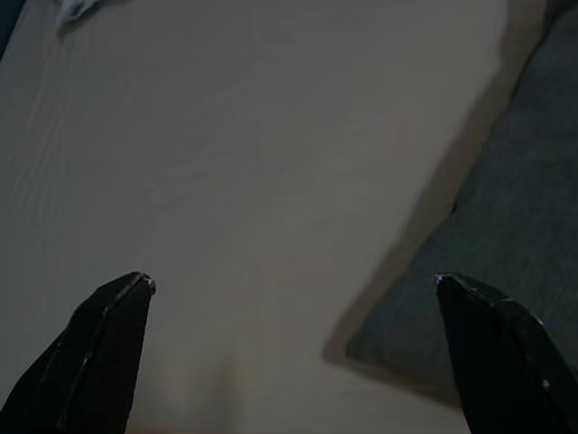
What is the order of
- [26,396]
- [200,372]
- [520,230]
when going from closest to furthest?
1. [26,396]
2. [520,230]
3. [200,372]

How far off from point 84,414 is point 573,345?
23.8cm

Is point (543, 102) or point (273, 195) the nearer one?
point (543, 102)

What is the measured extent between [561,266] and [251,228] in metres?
0.230

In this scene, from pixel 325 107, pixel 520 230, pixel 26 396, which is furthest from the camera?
pixel 325 107

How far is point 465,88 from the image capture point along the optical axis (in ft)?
1.423

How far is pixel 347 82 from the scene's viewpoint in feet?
1.534

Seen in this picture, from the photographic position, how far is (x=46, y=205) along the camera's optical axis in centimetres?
46.3

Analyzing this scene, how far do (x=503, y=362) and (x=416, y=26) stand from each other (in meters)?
0.471

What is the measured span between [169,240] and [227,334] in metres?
0.105

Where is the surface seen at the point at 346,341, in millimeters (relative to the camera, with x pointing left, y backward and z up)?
(-41, -339, -89)

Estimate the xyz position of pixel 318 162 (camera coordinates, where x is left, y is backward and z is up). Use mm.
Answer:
(-26, -423, 48)

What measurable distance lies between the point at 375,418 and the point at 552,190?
0.178 m

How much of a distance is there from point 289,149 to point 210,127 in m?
0.090

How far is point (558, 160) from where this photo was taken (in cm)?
28.1

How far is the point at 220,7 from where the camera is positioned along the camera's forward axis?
0.572m

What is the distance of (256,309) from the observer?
1.198 ft

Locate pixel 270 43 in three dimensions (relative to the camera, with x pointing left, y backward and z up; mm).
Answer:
(20, -520, 187)

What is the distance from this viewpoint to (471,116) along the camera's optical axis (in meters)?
0.414

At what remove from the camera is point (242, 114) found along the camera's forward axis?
473 millimetres

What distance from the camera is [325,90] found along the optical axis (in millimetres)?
467

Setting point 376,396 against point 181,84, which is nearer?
point 376,396

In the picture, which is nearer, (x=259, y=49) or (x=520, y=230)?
(x=520, y=230)
